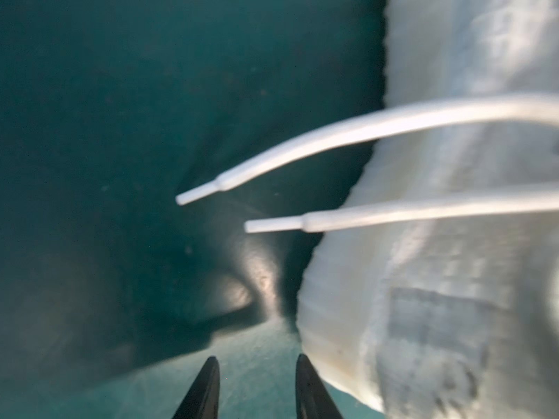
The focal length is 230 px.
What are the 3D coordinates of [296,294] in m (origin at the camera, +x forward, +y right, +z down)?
(0.111, 0.008, 0.039)

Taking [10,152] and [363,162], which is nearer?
[10,152]

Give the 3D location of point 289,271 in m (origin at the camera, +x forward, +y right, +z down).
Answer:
(0.107, 0.004, 0.027)

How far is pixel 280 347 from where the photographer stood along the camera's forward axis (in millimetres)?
114

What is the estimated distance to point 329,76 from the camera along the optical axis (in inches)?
3.82

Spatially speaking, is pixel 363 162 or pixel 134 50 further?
pixel 363 162

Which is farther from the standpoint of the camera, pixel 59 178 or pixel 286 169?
pixel 286 169

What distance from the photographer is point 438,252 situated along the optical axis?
69 millimetres

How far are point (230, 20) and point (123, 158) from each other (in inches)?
2.15

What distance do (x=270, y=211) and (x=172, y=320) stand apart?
0.190 ft

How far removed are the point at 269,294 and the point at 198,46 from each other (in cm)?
9.3

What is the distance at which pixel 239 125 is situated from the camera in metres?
0.09

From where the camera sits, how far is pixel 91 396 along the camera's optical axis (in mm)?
81

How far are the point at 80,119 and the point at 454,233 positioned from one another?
4.40 inches

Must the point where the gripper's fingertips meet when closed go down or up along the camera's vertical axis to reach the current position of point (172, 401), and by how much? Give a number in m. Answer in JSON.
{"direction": "down", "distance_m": 0.023}

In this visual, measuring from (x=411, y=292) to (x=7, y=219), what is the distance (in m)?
0.12

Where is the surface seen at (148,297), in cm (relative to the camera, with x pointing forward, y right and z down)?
(8.4, -5.1, 3.2)

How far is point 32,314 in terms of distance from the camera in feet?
0.23

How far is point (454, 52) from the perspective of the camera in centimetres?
7.4

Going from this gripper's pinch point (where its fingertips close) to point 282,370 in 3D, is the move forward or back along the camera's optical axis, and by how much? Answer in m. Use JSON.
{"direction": "forward", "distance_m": 0.028}

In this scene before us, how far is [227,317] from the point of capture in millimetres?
99

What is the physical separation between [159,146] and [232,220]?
0.117 ft

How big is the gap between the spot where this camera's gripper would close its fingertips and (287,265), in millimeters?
40

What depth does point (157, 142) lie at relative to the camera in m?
0.08

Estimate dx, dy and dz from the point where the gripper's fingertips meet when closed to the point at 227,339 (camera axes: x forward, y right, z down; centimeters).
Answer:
(1.2, -1.4, -0.2)
